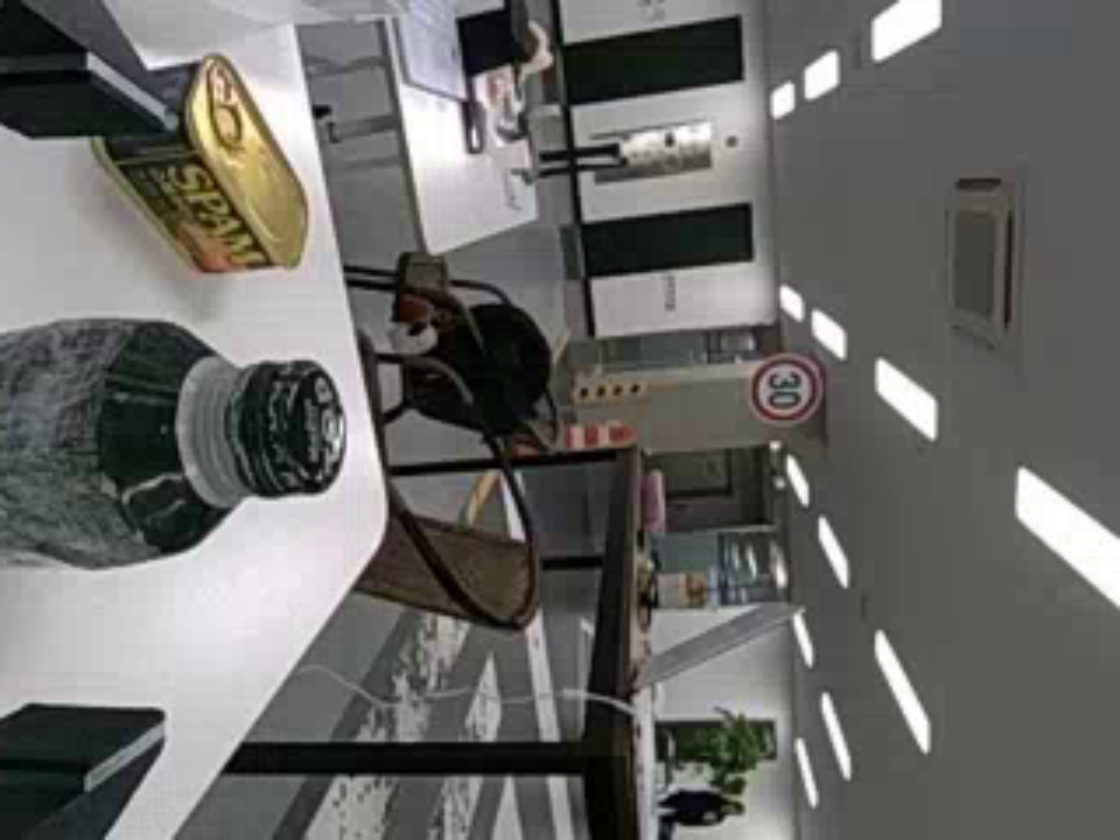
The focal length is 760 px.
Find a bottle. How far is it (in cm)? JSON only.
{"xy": [96, 439], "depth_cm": 18.6}
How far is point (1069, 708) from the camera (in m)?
3.319
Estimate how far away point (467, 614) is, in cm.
131.3
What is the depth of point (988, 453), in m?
3.836
